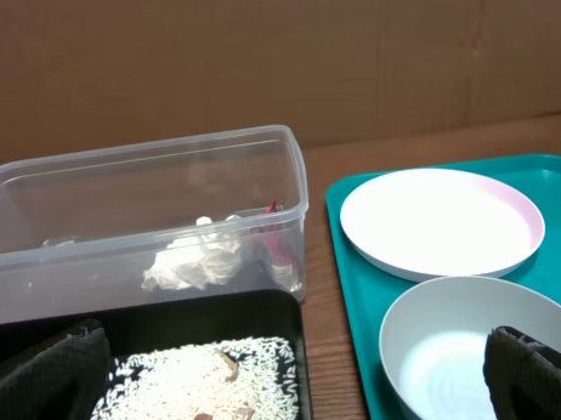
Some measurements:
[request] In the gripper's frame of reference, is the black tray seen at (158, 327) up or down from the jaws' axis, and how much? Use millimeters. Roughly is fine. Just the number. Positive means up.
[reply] -136
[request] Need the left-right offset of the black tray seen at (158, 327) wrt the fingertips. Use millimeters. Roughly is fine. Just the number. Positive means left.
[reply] 102
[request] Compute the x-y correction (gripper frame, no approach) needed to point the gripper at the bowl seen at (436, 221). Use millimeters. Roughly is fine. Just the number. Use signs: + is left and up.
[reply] -140, -121
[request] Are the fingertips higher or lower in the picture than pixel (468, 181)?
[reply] lower
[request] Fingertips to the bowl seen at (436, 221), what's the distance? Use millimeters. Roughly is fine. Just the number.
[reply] 335
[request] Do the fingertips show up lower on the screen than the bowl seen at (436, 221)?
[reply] yes
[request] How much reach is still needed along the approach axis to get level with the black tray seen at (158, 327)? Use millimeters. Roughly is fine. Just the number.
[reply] 147
